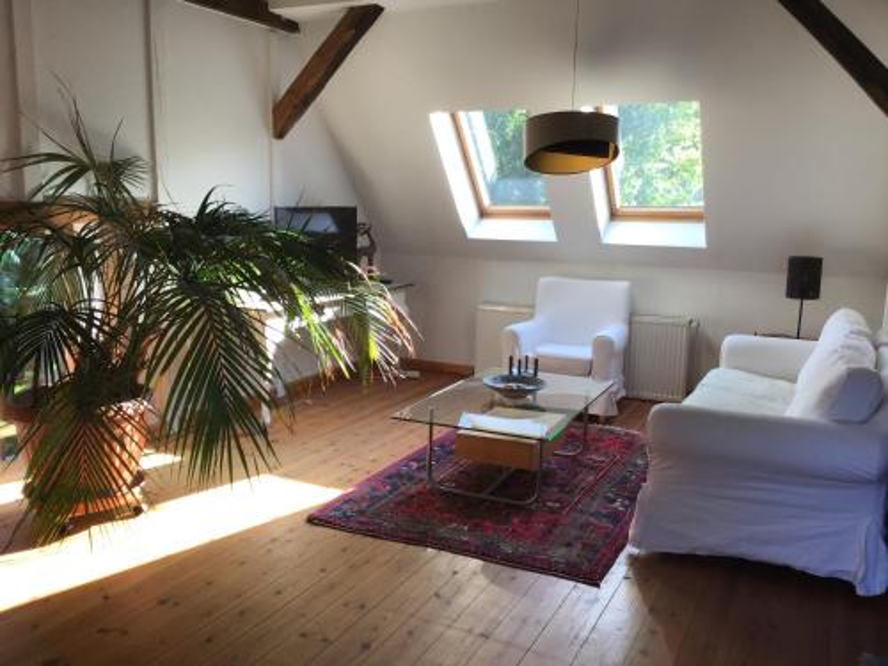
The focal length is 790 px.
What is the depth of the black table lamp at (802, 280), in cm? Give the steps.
Endpoints: (804, 255), (804, 300)
Actual span ~ 27.3 cm
Apparent span = 300 - 255 = 45 px
Distance = focal length * actual span / apparent span = 790 * 27.3 / 45 = 479.3 cm
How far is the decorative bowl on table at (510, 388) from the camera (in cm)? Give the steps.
Endpoints: (483, 383), (543, 385)
Actual span ~ 31.1 cm
Apparent span = sqrt((543 - 483)**2 + (385 - 383)**2) = 60 px
Distance = focal length * actual span / apparent span = 790 * 31.1 / 60 = 409.5 cm
